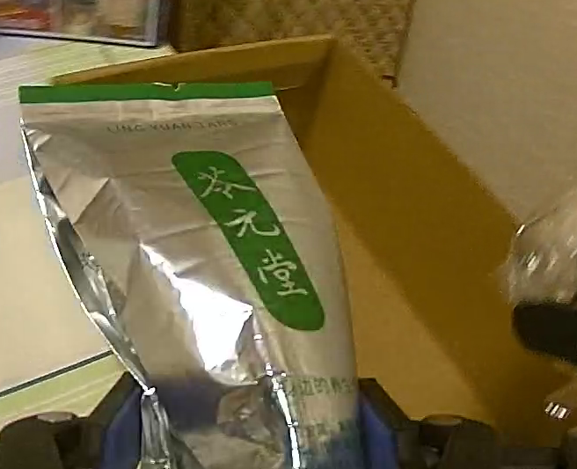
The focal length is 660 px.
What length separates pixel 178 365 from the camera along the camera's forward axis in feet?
0.434

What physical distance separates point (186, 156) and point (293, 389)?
6.6 centimetres

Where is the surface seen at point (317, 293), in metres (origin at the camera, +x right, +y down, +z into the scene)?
(0.007, 0.013, 0.145)

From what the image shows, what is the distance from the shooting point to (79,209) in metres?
0.146

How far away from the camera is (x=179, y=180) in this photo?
0.155 metres

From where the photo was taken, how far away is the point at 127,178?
151 millimetres

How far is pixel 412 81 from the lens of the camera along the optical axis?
1028mm

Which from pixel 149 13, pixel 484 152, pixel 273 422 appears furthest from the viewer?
pixel 484 152

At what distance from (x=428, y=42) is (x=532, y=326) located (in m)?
0.855

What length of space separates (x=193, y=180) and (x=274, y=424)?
0.203ft

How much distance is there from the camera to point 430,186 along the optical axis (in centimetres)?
42.3

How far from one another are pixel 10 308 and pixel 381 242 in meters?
0.269

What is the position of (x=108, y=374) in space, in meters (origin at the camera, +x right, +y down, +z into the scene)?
(-0.111, 0.087, 0.392)

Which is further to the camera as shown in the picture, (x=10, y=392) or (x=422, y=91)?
(x=422, y=91)

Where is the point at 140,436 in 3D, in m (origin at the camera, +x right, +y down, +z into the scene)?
(-0.030, 0.042, 0.129)

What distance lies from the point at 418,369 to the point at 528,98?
558mm

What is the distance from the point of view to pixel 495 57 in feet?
2.890

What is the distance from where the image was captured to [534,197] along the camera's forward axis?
904mm

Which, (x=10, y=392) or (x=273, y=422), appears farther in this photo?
(x=10, y=392)

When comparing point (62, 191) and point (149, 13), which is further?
point (149, 13)

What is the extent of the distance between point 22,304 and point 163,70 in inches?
7.08

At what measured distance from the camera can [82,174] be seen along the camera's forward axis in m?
0.150

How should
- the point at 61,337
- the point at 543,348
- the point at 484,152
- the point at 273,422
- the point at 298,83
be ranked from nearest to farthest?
1. the point at 273,422
2. the point at 543,348
3. the point at 61,337
4. the point at 298,83
5. the point at 484,152
